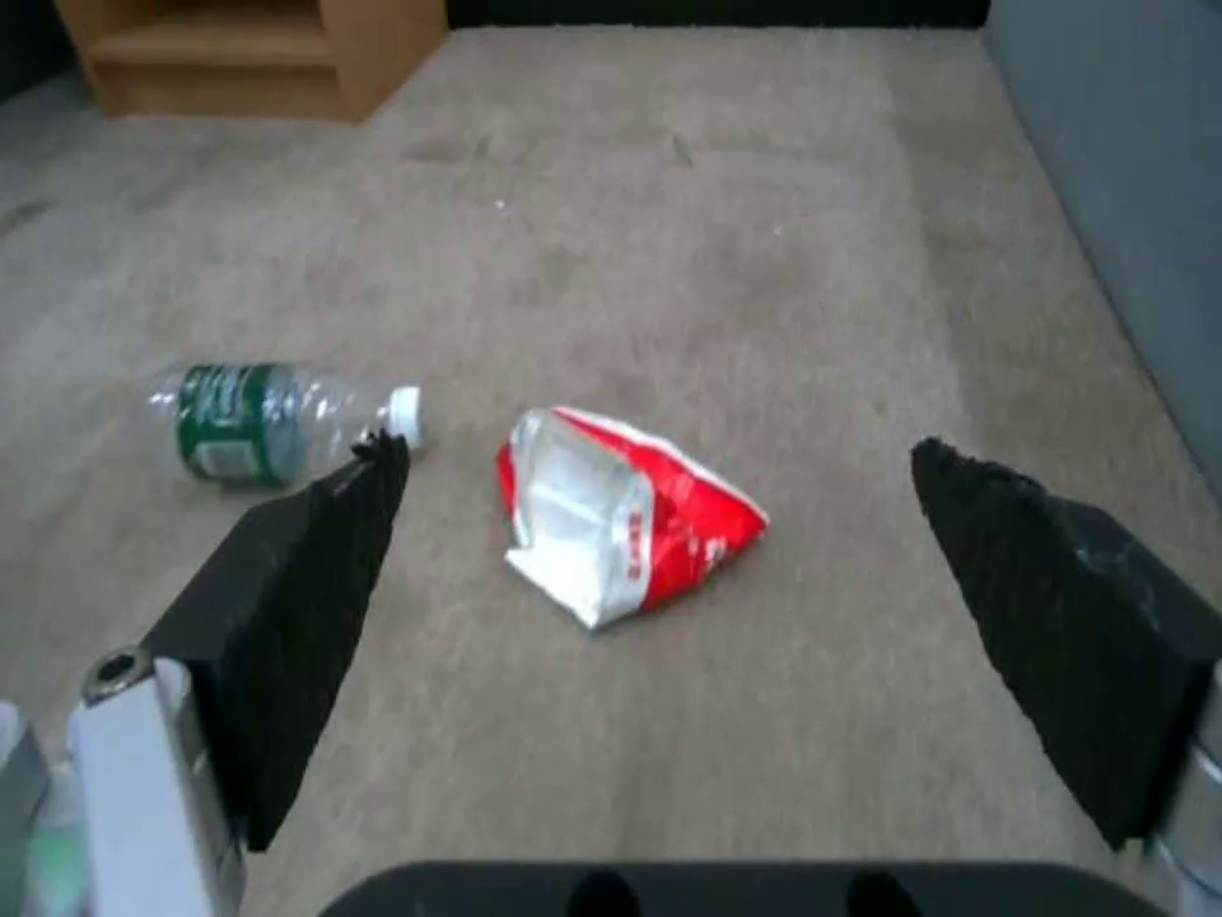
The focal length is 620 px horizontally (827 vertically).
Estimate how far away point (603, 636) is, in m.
0.34
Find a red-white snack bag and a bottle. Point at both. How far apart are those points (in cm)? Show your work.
Red-white snack bag: pixel (625, 516), depth ≈ 33.2 cm
Bottle: pixel (274, 414), depth ≈ 39.2 cm
Gap across the image ≈ 22.6 cm
Depth gap = 39.2 − 33.2 = 6.0 cm
Straight-line distance = √(gap across the image² + depth gap²) = √(22.6² + 6.0²) = 23.4 cm
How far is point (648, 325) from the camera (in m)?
0.51
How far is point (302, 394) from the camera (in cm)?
40.1
